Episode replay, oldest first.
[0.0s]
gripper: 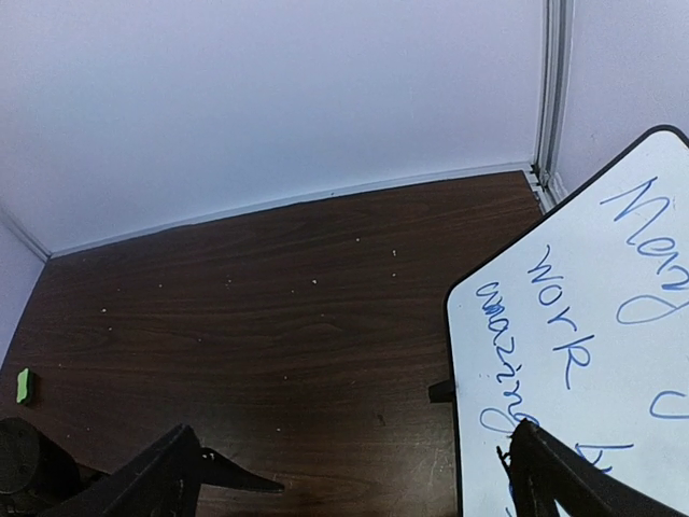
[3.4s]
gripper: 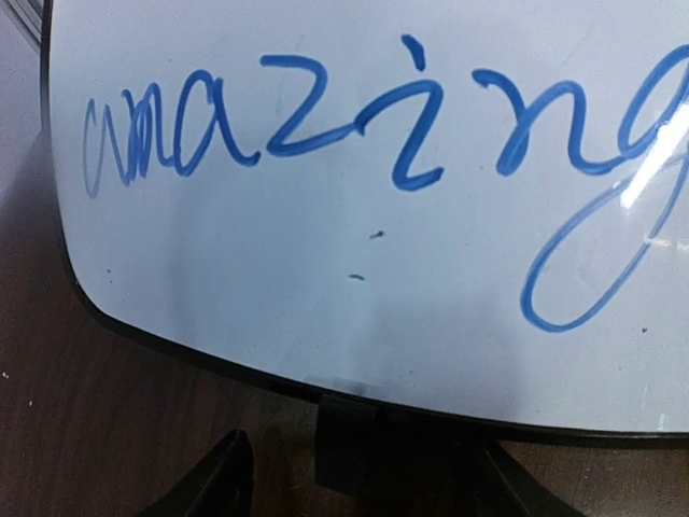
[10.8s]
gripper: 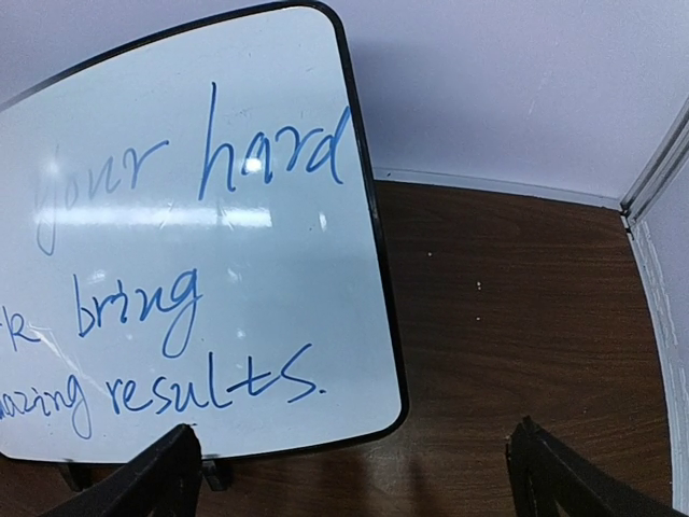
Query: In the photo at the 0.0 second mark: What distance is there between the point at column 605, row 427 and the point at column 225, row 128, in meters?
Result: The distance is about 0.582 m.
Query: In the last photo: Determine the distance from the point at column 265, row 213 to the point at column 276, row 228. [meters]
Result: Around 0.011 m.
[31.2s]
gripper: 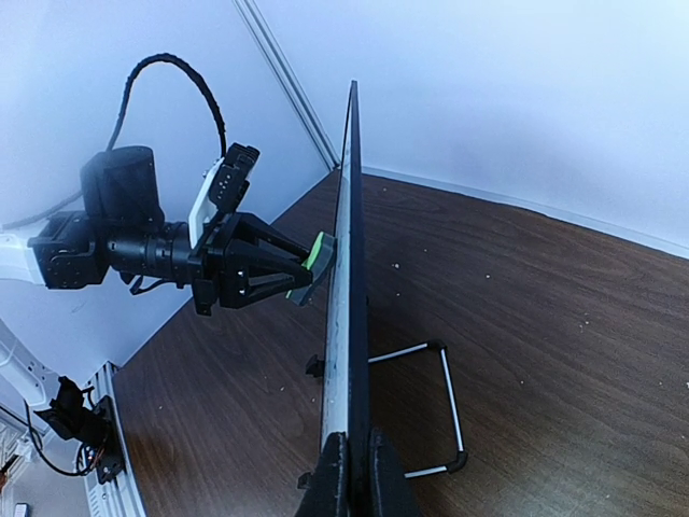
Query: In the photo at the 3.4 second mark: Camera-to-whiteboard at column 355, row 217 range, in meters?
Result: Close to 0.069 m.
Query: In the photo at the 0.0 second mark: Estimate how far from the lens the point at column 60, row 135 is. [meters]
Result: About 0.500 m.
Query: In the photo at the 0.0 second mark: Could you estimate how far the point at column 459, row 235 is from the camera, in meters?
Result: 0.476 m or so.
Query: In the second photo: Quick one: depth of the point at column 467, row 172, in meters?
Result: The point at column 467, row 172 sits about 0.060 m away.
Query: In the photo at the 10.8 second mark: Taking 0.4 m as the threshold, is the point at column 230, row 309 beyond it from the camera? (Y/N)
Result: N
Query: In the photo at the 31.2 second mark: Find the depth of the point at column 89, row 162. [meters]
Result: 0.260 m, roughly.
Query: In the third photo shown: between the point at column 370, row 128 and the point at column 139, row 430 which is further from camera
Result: Farther: the point at column 370, row 128
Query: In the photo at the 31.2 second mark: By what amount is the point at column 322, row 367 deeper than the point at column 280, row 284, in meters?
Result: The point at column 322, row 367 is farther by 0.125 m.
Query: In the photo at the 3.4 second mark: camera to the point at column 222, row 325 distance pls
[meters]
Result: It's about 0.090 m away.
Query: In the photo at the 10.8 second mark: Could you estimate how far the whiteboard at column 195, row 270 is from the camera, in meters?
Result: 0.205 m.
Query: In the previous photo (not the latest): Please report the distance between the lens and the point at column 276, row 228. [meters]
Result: Somewhere near 0.207 m.
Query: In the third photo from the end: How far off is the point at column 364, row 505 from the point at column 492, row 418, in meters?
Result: 0.052 m or so.
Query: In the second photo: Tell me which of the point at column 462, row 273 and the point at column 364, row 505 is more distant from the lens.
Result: Looks like the point at column 364, row 505.
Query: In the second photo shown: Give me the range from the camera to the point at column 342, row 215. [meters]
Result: The point at column 342, row 215 sits about 0.070 m away.
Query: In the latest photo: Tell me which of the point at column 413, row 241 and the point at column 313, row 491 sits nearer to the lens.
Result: The point at column 313, row 491 is nearer.
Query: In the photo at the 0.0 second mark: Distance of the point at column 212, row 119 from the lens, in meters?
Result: I'd say 0.503 m.
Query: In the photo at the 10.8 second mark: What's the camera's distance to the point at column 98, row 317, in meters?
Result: Somewhere near 0.202 m.
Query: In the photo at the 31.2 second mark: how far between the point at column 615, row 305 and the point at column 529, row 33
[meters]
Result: Straight line: 0.323 m.
